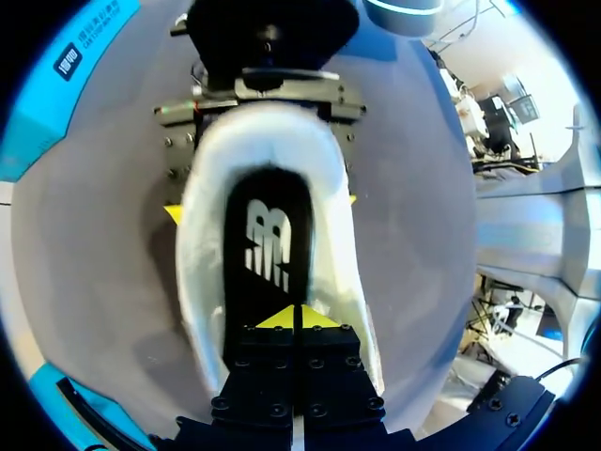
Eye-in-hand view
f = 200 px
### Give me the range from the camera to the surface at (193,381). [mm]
Around 148 millimetres.

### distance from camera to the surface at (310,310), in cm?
Around 11.0 centimetres.

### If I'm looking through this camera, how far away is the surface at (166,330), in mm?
Around 143 millimetres.

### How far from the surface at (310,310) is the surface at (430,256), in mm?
Around 189 millimetres.

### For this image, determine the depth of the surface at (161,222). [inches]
Around 5.6 inches.

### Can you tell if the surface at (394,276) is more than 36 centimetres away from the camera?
No.

